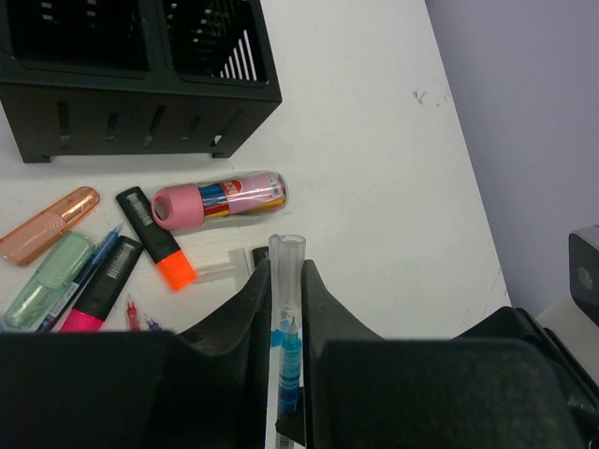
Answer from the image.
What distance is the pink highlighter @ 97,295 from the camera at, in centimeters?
30.4 cm

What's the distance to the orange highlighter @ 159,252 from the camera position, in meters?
0.337 m

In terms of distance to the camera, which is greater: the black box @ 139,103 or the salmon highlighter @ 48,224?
The salmon highlighter

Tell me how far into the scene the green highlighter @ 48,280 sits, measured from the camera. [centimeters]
29.1 cm

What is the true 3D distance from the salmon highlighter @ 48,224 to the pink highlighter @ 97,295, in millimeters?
71 mm

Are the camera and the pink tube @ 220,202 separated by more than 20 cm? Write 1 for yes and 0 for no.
1

